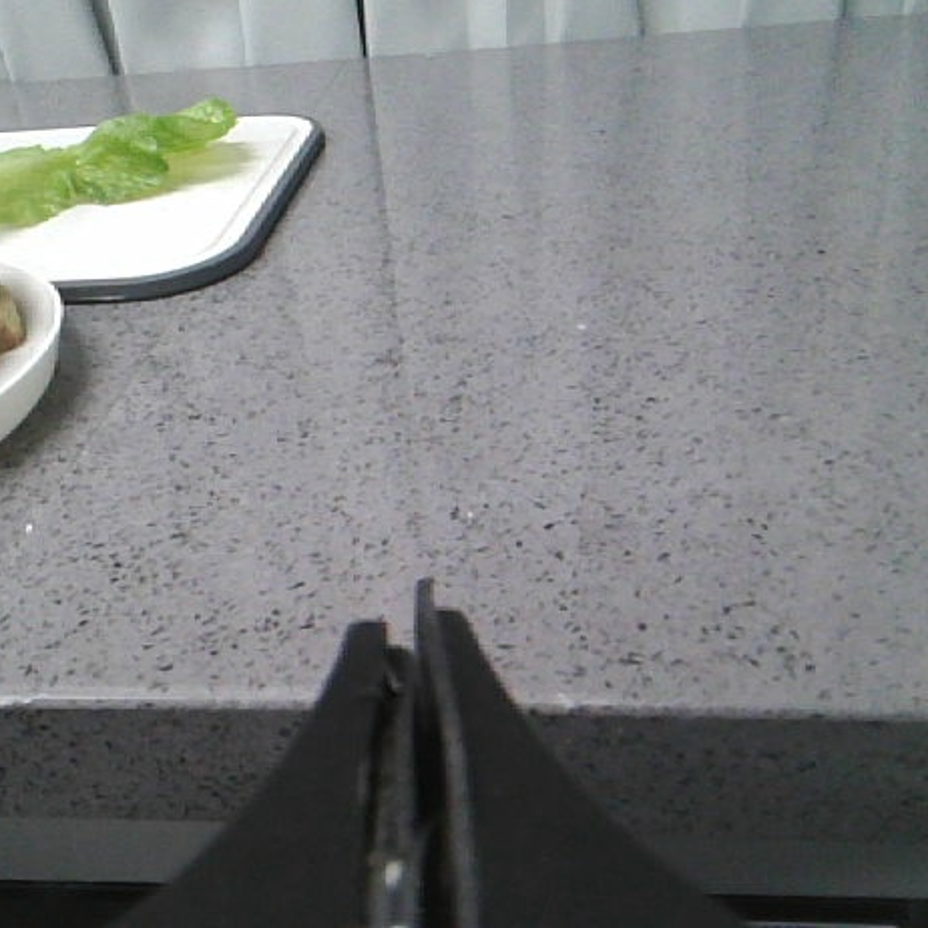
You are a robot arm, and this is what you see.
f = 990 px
- Which side of the photo is the lettuce not on, left or right?
- right
- When the gripper slides sideways to push the lettuce, which side of the gripper leads, left or right, from the camera's view?
- left
